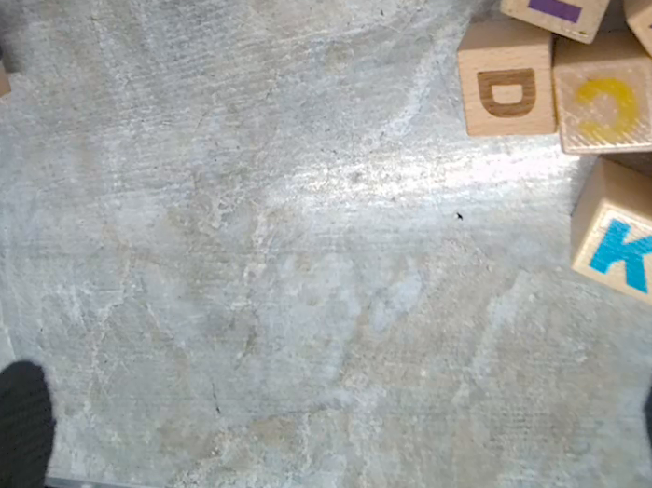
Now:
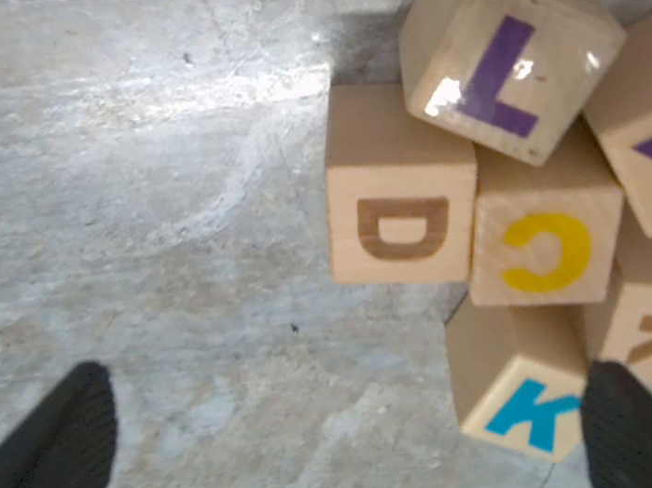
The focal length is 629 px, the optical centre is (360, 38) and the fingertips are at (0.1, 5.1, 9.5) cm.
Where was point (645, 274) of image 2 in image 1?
out of view
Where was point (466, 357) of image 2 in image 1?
[579, 224]
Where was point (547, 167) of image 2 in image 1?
[595, 44]
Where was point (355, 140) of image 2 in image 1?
[476, 40]
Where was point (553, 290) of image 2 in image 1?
[617, 138]
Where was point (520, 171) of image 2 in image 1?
[578, 48]
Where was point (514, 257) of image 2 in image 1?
[584, 112]
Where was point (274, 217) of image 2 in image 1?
[439, 123]
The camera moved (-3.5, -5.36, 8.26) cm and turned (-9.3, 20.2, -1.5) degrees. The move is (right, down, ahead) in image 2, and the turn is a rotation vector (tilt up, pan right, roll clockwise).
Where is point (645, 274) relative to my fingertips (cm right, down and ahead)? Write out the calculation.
Same point in image 1: out of view, so can't triangulate
Depth by eye: about 13.8 cm
Right of the camera: about 6.3 cm
Down from the camera: about 4.9 cm
Offset = (right, down, depth) - fingertips = (6.3, 4.9, 13.8) - (0.1, 5.1, 9.5) = (6.2, -0.2, 4.3) cm
Is that point where the fingertips would close? no
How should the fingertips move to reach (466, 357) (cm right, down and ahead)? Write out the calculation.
Same point in image 1: (579, 224)
Lens distortion: small
With the camera's turn undone = (579, 224) rotated by (9.3, -20.2, 1.5) degrees = (342, 112)
Disparity in y = 112 - 357 = -245 px
Pixels from centre = 112 - 38 = 74 px
Depth = (focal length * move down - pixels from centre * move ahead) / disparity = (629 * (-5.36) - 74 * 8.26) / (-245) = (-3371.44 - 611.24) / (-245) = -3982.68 / (-245) = 16.3 cm
Right of the camera: about 2.7 cm
Down from the camera: about 7.7 cm
Offset = (right, down, depth) - fingertips = (2.7, 7.7, 16.3) - (0.1, 5.1, 9.5) = (2.6, 2.6, 6.8) cm
Is that point where the fingertips would close? no
